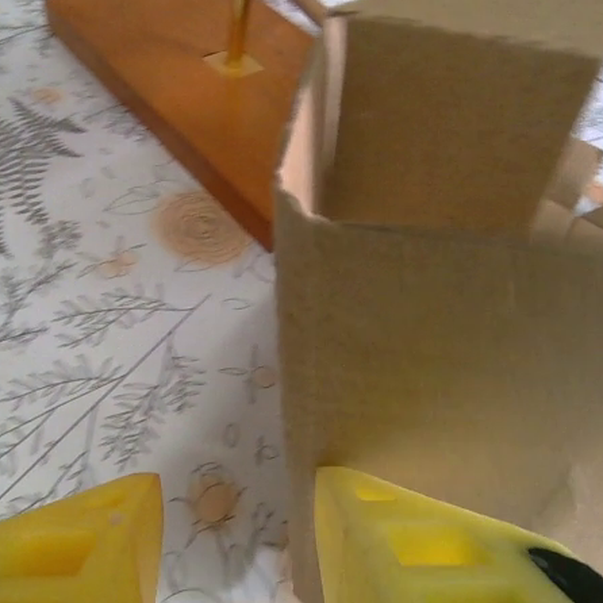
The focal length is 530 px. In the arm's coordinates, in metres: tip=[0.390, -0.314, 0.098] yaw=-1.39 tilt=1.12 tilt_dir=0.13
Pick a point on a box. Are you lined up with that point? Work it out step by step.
Box: at (442, 371)
Going straight down, the gripper lands at: (215, 582)
Gap right in the image ~ 0.025 m
Gap up in the image ~ 0.007 m
Image right, in the arm's axes = (cos(yaw), sin(yaw)) = (cos(-1.39), sin(-1.39)) = (0.180, -0.984)
Image up, in the arm's axes = (-sin(yaw), cos(yaw)) = (0.984, 0.180)
Move = gap right * image right + gap up * image up = 0.025 * (0.180, -0.984) + 0.007 * (0.984, 0.180) = (0.011, -0.023) m
Target = tip + move = (0.390, -0.314) + (0.011, -0.023) = (0.401, -0.337) m
Distance to move = sqrt(0.011**2 + (-0.023)**2) = 0.025 m
Lined up (within 0.02 m)? 0.025 >= 0.02, so no
